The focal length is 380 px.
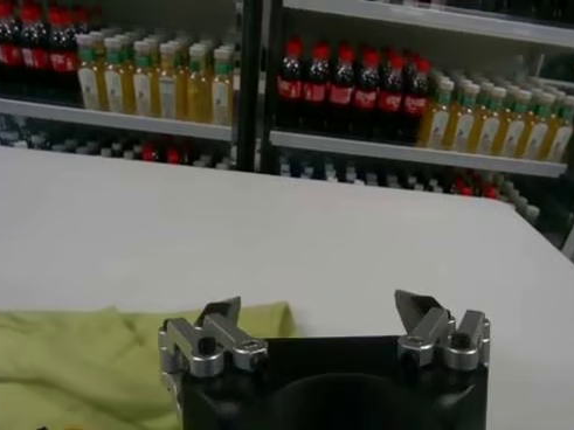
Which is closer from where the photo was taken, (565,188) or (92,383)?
(92,383)

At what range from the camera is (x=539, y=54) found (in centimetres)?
125.4

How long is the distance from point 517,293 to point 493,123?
816mm

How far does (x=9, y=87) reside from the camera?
110.6 cm

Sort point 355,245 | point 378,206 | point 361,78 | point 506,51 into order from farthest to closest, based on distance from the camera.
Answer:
point 506,51
point 361,78
point 378,206
point 355,245

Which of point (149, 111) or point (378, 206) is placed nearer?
point (378, 206)

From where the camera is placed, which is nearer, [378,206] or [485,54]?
[378,206]

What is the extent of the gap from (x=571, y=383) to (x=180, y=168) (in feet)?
1.804

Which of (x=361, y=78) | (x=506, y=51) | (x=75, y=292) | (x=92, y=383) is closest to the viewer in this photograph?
(x=92, y=383)

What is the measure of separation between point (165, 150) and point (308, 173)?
46.0 cm

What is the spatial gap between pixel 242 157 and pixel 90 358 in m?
0.805

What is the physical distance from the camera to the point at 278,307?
33.9 centimetres

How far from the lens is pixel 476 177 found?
49.21 inches

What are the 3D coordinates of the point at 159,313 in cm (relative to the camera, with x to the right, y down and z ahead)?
(-10.7, 8.3, 33.0)

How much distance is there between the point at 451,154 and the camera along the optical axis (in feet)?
3.509

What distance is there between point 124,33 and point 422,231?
1.085 metres

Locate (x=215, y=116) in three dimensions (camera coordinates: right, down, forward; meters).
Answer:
(-0.200, -0.280, 1.101)

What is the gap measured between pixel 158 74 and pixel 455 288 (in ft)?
3.220

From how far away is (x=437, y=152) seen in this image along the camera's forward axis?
1072mm

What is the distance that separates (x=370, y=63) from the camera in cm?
103.6

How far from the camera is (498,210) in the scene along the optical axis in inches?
23.02

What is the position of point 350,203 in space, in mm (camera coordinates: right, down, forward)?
(93, -16, 557)

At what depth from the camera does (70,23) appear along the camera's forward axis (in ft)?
3.472
